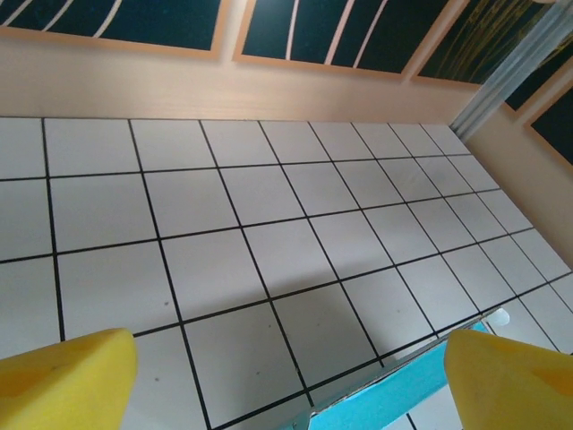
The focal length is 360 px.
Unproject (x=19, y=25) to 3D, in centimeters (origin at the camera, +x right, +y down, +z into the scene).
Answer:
(-26.7, -19.2, 35.3)

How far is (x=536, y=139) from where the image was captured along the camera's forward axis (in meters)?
0.71

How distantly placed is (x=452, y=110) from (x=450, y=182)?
208 millimetres

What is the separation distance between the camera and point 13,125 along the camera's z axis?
41.6 centimetres

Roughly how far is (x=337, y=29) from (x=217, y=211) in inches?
12.28

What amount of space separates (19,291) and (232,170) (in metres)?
0.28

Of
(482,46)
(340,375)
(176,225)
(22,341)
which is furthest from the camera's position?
(482,46)

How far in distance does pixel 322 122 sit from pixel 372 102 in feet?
0.34

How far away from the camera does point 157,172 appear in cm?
44.9

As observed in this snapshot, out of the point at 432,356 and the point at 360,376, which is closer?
the point at 432,356

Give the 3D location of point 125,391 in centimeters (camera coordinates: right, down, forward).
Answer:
(-4.0, 4.4, 8.9)

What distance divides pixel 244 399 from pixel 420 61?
60.1 centimetres

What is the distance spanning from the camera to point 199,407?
0.31 metres

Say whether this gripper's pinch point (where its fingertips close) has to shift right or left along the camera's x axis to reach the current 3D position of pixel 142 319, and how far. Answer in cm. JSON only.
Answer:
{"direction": "left", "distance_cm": 13.8}

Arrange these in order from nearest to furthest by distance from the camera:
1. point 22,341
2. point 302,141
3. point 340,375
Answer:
point 22,341 → point 340,375 → point 302,141

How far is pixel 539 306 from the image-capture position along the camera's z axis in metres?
0.55

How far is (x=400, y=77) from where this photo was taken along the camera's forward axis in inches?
25.06

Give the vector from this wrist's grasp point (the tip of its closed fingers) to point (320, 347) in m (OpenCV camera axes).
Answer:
(0.038, 0.108, 0.292)

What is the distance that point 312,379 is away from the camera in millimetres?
361

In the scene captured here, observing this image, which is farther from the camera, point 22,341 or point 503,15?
point 503,15

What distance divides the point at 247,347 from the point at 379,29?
48.2cm

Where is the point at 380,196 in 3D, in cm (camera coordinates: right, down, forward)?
(15.7, -3.3, 58.0)

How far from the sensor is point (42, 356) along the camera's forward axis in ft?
0.24

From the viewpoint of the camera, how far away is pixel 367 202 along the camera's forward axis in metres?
0.56

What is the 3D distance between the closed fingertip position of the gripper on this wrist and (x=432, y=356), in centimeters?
22.0

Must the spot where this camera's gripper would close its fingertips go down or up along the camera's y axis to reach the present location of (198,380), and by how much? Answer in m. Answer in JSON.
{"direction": "down", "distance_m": 0.116}
